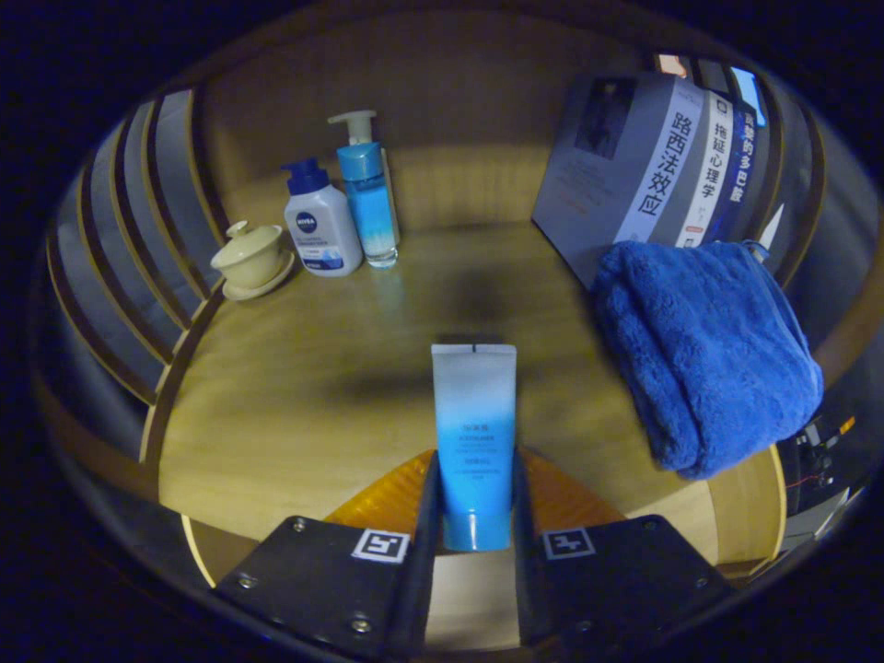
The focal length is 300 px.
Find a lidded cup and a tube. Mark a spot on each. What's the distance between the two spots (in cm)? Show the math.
Lidded cup: pixel (251, 258), depth ≈ 21.5 cm
Tube: pixel (473, 442), depth ≈ 12.4 cm
Offset in the image plane ≈ 25.8 cm
Depth offset = 21.5 − 12.4 = 9.1 cm
Distance = √(offset in the image plane² + depth offset²) = √(25.8² + 9.1²) = 27.4 cm
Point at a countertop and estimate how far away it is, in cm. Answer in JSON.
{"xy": [297, 387], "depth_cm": 18.6}
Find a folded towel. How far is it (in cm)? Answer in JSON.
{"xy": [703, 354], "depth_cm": 13.0}
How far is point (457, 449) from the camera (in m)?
0.124
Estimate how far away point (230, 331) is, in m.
0.222
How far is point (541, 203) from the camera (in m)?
0.322
